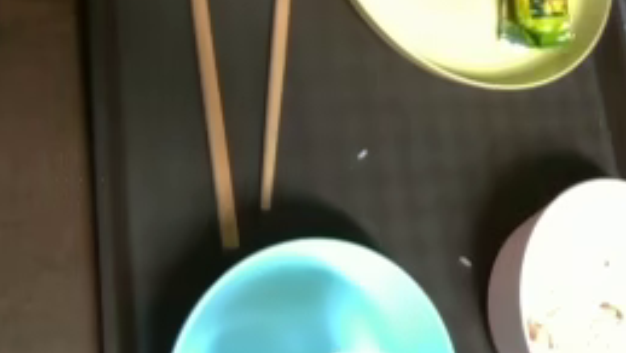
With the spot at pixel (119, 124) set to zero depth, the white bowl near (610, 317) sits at 2.2 inches.
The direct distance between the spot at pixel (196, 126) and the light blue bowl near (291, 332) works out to 3.9 inches.
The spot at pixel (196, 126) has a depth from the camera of 14.0 inches.
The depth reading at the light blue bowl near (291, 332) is 13.7 inches.
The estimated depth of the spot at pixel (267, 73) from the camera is 14.6 inches.
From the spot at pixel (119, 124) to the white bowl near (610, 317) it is 10.2 inches.
